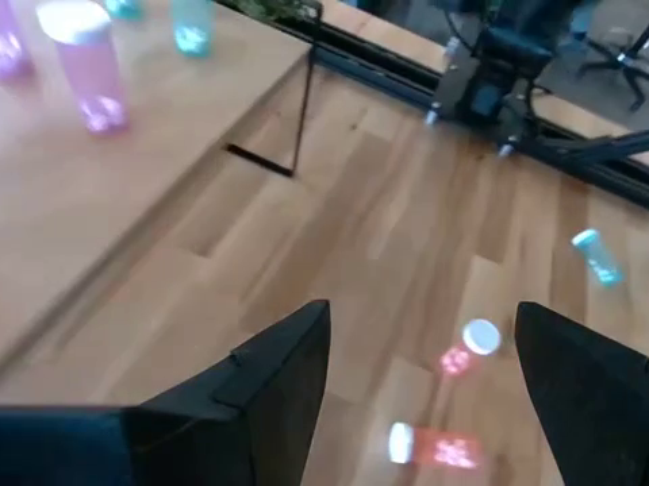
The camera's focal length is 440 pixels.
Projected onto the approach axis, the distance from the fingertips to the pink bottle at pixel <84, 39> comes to 0.12 m.
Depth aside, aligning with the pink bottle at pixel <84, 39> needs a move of 0.15 m left and 0.08 m up.
